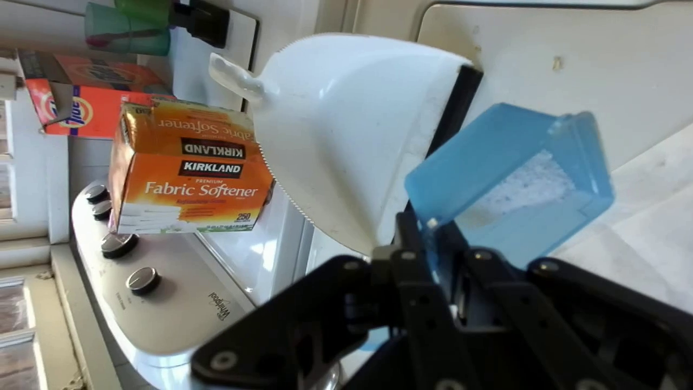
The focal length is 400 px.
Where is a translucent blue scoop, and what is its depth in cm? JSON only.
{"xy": [471, 157], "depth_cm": 16.1}
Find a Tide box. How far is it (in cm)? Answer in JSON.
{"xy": [103, 103], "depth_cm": 72.3}
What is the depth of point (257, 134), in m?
0.45
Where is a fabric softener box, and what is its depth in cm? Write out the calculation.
Pixel: (189, 184)
Opposite edges: (191, 102), (193, 232)
Size in pixels = sqrt((193 - 191)**2 + (232 - 102)**2) = 130 px
Real size ~ 17.2 cm
Depth = focal length * real size / size in pixels = 400 * 17.2 / 130 = 52.9 cm
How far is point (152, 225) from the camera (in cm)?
50.1
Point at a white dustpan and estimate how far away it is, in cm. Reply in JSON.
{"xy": [346, 119], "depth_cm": 43.9}
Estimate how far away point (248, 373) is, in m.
0.08
